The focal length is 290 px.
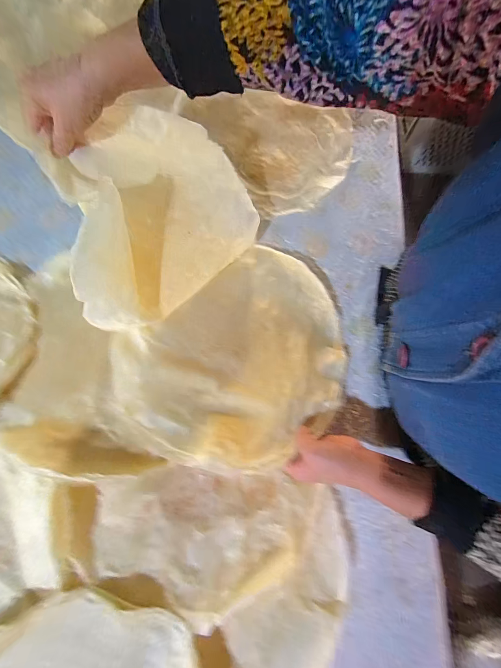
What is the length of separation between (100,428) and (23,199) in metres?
0.45

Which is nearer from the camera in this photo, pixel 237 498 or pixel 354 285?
pixel 237 498

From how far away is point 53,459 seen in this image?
37.4cm

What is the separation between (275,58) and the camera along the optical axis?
0.26 meters

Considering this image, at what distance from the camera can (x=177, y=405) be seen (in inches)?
16.76

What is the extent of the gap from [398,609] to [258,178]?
2.338 feet

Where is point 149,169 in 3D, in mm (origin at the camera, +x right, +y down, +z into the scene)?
(-140, -228, 400)

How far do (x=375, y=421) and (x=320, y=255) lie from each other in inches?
11.65

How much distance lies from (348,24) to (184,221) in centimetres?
28.9

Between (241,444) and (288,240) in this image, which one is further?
(288,240)

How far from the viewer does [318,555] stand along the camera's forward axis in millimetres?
388

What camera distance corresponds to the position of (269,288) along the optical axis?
19.54 inches

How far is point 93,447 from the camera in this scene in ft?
1.31

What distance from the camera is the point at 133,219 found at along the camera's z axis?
1.319ft

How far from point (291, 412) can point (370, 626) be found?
0.29 m

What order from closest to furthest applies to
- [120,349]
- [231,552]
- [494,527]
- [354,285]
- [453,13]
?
[453,13] → [494,527] → [231,552] → [120,349] → [354,285]

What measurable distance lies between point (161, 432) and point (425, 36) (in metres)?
0.47

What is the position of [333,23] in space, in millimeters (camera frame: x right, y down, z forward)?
(62, -232, 215)

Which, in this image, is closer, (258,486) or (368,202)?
(258,486)

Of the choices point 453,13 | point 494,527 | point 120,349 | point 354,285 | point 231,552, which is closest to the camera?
point 453,13

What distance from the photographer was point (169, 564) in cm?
37.9

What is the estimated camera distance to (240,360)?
1.490 feet

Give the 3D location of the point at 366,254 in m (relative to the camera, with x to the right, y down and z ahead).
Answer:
(0.211, -0.144, 0.524)
